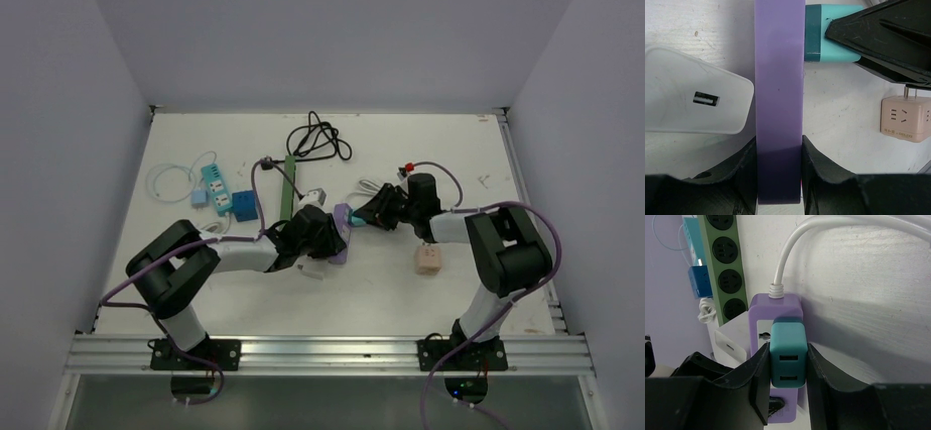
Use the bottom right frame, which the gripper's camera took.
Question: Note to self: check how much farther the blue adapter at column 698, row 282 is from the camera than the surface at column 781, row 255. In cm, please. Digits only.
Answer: 18.5

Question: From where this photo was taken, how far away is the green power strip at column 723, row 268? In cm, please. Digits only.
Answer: 26.7

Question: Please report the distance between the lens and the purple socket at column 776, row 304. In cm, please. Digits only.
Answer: 15.0

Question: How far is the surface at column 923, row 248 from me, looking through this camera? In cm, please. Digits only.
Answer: 8.9

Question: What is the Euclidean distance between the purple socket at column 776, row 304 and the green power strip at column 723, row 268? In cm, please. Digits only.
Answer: 15.9

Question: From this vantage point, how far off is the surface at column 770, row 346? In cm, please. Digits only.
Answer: 13.2

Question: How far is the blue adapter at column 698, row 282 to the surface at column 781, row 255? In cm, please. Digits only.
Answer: 24.7

